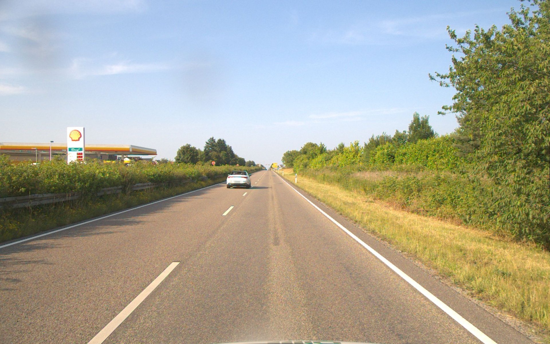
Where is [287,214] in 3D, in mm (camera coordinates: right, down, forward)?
(277, 1525, 16180)

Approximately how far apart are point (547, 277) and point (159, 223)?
380 inches

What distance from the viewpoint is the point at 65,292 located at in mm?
5779

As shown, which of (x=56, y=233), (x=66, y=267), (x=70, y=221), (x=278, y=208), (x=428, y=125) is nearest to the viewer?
(x=66, y=267)

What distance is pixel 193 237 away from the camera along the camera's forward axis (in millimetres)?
10536

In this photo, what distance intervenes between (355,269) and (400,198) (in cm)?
1861

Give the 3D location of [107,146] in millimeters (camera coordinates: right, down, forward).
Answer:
(-29457, -3777, 79395)

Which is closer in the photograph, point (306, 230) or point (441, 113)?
point (306, 230)

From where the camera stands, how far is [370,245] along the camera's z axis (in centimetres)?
972

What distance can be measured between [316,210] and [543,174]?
8955 mm

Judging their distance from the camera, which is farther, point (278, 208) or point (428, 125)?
point (428, 125)

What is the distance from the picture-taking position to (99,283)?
6.23 m

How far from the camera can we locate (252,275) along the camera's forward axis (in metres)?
6.80

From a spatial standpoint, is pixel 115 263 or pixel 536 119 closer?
pixel 115 263

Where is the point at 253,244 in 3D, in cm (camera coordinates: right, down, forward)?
(-53, 148, 947)

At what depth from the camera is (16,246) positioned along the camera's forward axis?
9091 mm

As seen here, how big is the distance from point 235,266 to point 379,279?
2306 mm

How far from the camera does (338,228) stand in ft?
40.5

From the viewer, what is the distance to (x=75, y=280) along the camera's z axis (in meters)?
6.33

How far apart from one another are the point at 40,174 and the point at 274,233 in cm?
736

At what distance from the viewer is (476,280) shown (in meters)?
6.63

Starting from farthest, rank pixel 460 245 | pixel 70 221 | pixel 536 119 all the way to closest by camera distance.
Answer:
pixel 70 221, pixel 536 119, pixel 460 245

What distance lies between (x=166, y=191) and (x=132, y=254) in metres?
17.3
